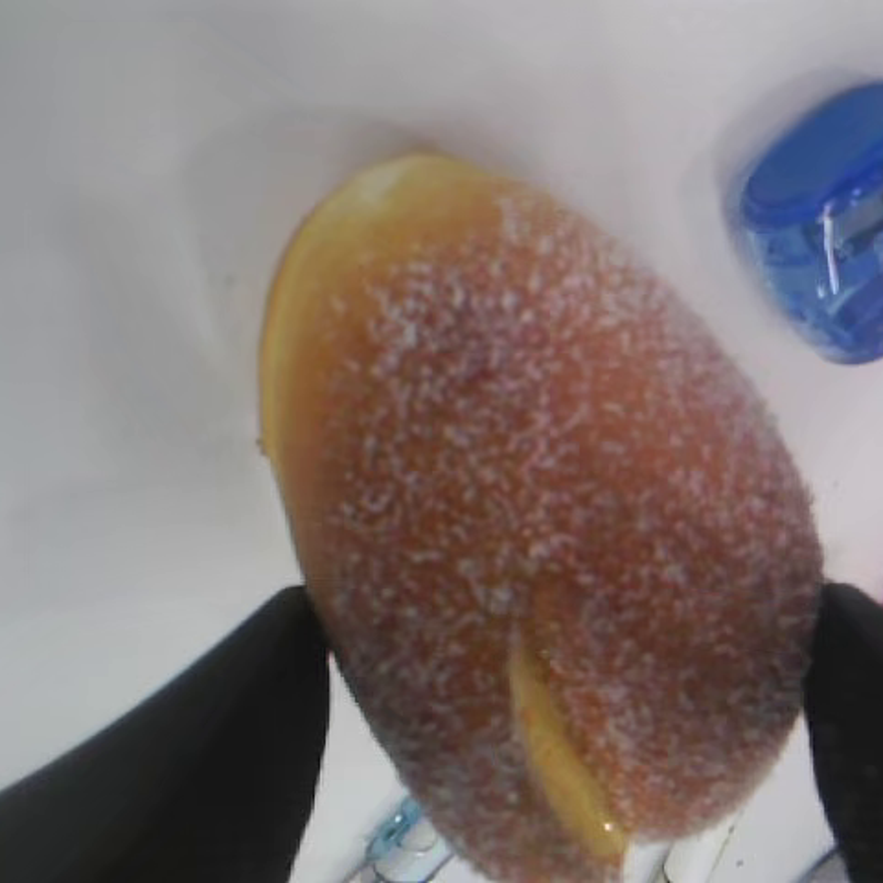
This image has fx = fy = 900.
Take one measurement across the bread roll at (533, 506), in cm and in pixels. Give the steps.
Physical span ≈ 9.3 cm
Edges: (350, 182), (713, 824)
Apparent span = √((713 − 350)² + (824 − 182)²) = 738 px
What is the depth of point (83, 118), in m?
0.111
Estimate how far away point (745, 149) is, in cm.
14.5
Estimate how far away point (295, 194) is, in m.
0.124
